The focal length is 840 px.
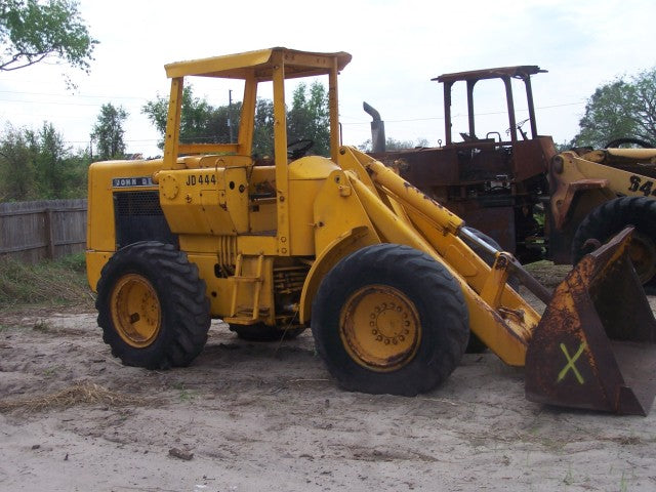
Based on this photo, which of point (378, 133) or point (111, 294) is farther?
point (378, 133)

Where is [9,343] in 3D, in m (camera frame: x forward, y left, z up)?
(8.68, 3.30, -1.01)

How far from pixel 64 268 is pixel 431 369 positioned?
10474mm

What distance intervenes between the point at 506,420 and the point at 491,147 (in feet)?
22.9

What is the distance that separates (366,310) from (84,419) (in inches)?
81.9

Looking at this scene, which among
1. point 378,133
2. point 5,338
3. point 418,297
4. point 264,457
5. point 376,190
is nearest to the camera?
point 264,457

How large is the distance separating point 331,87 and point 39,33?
15211mm

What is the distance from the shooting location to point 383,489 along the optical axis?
4.23 meters

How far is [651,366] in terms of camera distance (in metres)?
5.75

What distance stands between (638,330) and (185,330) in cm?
351

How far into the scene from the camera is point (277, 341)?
8.26 metres

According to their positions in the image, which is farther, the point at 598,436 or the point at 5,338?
the point at 5,338

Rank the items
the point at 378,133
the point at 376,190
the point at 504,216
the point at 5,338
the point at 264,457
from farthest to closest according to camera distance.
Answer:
the point at 378,133 → the point at 504,216 → the point at 5,338 → the point at 376,190 → the point at 264,457

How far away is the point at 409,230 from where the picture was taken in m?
6.29

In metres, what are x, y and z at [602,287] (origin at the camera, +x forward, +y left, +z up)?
(6.00, -1.96, -0.30)

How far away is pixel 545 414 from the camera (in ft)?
17.2

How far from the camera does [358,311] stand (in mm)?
6023

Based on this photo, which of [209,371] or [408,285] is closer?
[408,285]

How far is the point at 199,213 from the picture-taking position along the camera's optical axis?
7086 mm

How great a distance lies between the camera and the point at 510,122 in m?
11.6

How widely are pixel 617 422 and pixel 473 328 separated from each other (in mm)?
1195

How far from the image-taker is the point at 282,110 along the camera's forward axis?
21.9 ft

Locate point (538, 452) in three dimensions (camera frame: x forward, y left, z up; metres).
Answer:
(4.63, -1.16, -1.14)
